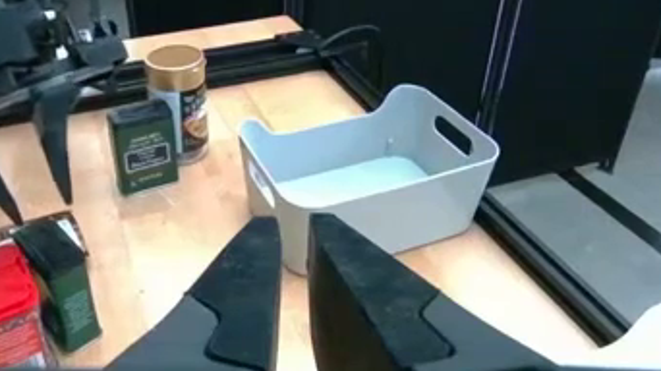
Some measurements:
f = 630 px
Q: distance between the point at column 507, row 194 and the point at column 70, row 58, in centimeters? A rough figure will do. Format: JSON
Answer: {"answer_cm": 178}
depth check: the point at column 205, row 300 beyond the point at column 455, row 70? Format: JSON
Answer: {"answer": false}
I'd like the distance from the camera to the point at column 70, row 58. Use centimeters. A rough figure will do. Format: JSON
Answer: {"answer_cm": 40}
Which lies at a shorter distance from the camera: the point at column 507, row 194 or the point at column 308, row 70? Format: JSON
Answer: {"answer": "point at column 308, row 70"}
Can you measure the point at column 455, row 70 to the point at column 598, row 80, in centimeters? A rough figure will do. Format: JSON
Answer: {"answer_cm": 49}
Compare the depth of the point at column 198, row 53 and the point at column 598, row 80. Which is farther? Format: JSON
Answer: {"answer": "point at column 598, row 80"}
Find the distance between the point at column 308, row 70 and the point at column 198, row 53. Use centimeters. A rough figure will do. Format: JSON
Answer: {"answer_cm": 24}
